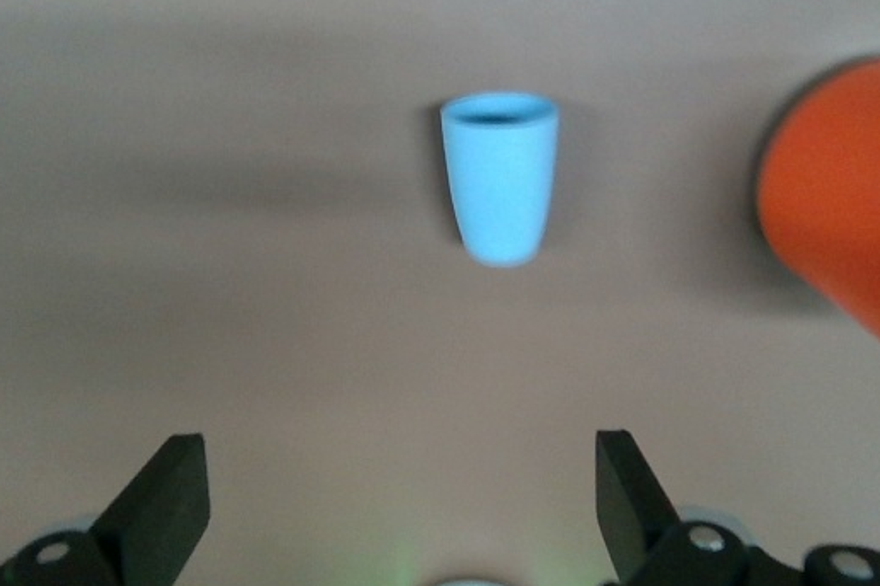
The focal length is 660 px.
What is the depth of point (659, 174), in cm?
49.2
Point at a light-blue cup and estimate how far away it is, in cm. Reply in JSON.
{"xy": [500, 135], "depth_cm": 41.0}
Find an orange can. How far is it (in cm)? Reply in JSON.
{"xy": [872, 174], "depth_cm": 37.7}
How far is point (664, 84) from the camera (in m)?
0.467
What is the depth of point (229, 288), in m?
0.520
